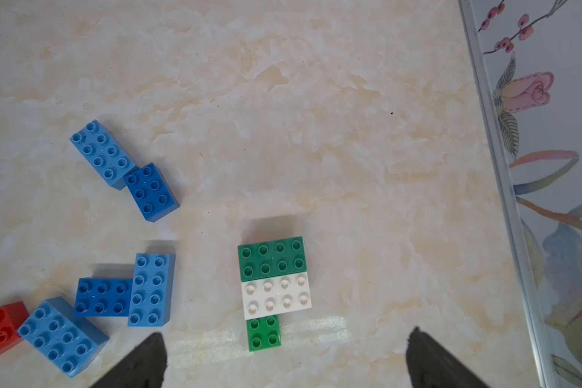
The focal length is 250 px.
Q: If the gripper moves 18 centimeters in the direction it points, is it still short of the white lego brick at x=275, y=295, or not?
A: No.
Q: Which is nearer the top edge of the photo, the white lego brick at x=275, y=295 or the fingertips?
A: The white lego brick at x=275, y=295.
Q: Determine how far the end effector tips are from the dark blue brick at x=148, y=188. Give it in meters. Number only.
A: 0.23
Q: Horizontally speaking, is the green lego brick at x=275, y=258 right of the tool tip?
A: No.
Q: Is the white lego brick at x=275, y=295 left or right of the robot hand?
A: left
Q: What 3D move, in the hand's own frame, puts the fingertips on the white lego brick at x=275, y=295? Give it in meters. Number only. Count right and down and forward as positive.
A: -0.01, 0.09, 0.12
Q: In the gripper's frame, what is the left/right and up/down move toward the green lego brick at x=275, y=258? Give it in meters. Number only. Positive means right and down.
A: -0.01, 0.06
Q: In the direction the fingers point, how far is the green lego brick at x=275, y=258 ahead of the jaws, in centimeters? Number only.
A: 14
